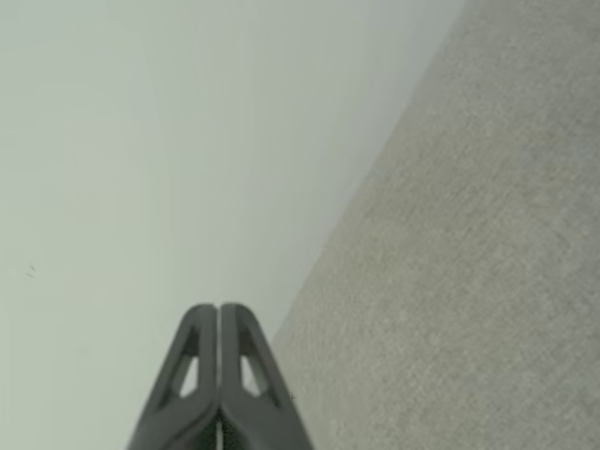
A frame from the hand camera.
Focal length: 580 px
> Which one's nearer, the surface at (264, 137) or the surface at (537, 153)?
Pretty sure it's the surface at (537, 153).
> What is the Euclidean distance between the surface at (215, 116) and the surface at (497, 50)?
It's about 14.6 inches.
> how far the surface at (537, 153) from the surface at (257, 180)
Straight line: 17.4 inches.
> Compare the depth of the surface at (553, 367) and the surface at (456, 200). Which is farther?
The more distant is the surface at (456, 200).
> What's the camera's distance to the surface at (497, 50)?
12.1 inches.
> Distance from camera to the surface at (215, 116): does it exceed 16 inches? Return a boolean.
true
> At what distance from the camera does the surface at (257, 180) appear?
I'd estimate 26.3 inches.
